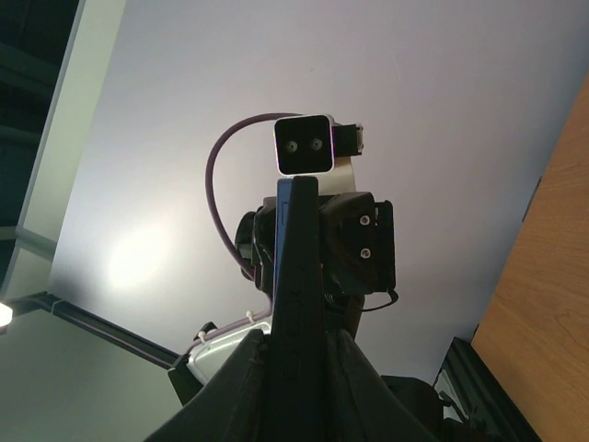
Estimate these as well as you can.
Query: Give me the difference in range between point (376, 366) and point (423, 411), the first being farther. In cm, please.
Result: 34.0 cm
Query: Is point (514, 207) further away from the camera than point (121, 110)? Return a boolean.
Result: false
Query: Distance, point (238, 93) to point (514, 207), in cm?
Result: 59.0 cm
